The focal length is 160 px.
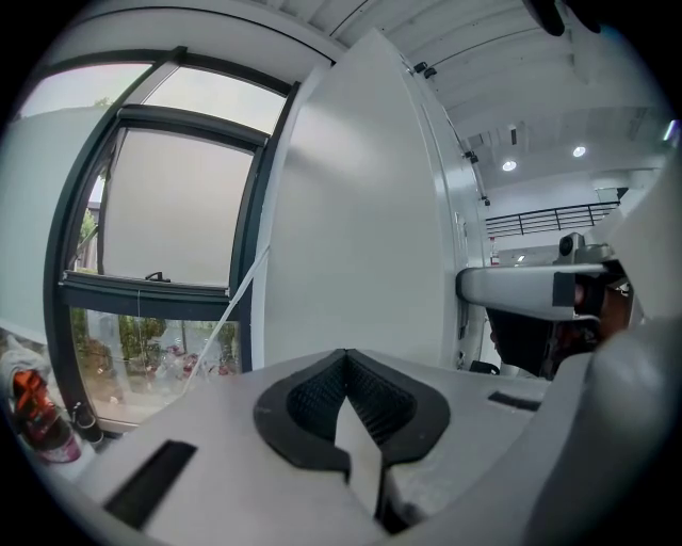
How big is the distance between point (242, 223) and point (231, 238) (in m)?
0.102

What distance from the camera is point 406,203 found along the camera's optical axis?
0.121 m

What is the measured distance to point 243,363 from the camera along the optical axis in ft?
1.853

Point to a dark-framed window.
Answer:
(171, 213)

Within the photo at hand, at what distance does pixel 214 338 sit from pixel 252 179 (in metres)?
0.692

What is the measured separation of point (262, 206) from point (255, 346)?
1.965 feet

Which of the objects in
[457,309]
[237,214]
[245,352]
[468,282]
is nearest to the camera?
[468,282]

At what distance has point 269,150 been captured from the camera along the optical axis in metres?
0.659

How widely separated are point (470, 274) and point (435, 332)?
47mm

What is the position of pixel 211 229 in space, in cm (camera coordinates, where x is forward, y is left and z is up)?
(60.4, 59.6, 18.9)

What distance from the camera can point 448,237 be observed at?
0.372 ft

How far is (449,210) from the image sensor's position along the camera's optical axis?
119mm

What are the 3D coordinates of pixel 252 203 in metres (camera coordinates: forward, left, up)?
(0.629, 0.400, 0.303)

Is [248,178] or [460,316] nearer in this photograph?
[460,316]

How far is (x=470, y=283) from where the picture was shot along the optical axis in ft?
0.290

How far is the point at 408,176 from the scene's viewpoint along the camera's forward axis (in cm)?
12.1

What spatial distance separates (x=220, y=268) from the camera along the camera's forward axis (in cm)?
62.0

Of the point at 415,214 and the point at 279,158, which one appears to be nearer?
the point at 415,214
